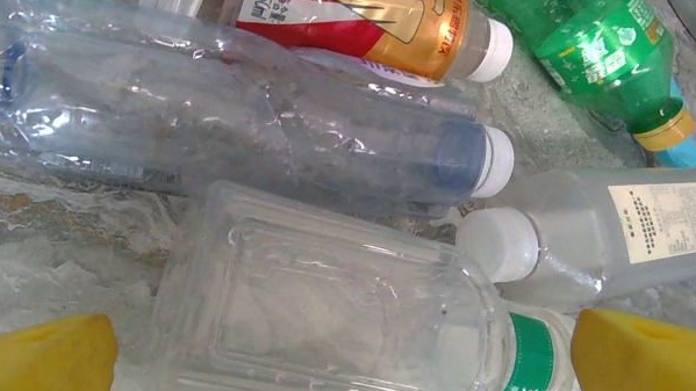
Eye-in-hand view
Would the white-labelled bottle located at (569, 240) come within reach after the fingertips travel 23cm straight toward it?
Options: No | Yes
Yes
In the image, to move the white-labelled bottle located at (569, 240) to the green bottle located at (593, 31), is the direction down or up?
Options: down | up
up
So in this frame, is the green bottle located at (593, 31) off to the left or the right of the gripper?
Options: right | left
right
